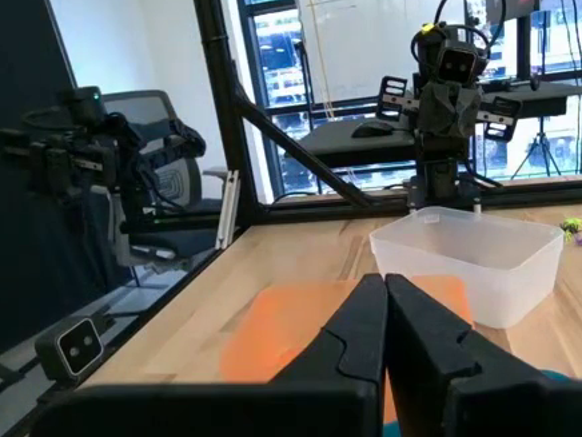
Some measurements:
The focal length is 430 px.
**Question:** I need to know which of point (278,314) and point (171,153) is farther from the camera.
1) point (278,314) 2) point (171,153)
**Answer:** 2

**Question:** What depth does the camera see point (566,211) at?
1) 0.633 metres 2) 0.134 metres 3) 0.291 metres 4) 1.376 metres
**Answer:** 1

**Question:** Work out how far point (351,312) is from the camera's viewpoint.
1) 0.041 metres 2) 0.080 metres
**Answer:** 2

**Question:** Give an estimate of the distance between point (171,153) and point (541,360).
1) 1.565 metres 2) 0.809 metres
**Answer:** 2

